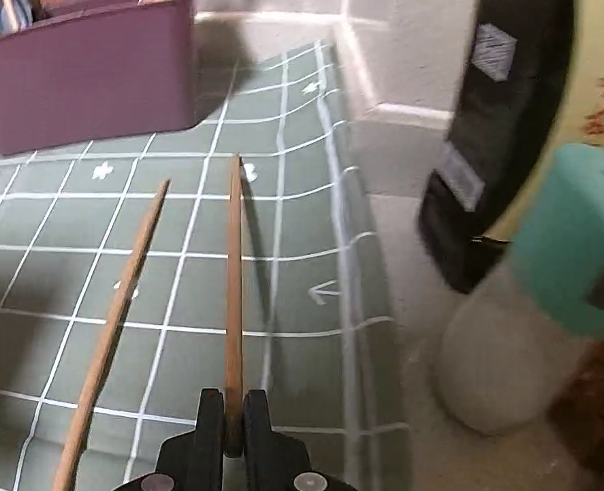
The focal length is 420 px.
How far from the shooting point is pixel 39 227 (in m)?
0.223

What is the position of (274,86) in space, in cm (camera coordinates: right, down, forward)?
(-2.0, -13.7, 34.3)

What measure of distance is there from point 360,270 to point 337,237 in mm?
27

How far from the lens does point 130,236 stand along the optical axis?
0.729 feet

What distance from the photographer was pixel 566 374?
0.414 feet

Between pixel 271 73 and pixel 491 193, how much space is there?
0.845ft

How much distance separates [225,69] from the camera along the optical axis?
377 millimetres

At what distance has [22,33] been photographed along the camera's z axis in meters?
0.210

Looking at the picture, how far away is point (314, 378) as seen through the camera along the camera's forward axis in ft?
0.554

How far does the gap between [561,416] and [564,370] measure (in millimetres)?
60

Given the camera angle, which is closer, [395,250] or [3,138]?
[395,250]

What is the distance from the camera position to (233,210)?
226 mm

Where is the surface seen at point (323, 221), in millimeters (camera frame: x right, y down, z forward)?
(12, -13, 227)

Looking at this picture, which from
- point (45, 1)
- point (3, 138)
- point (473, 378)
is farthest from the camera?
point (45, 1)

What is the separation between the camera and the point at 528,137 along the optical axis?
0.480 feet

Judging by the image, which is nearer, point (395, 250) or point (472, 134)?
point (472, 134)

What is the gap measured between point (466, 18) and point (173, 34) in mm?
180
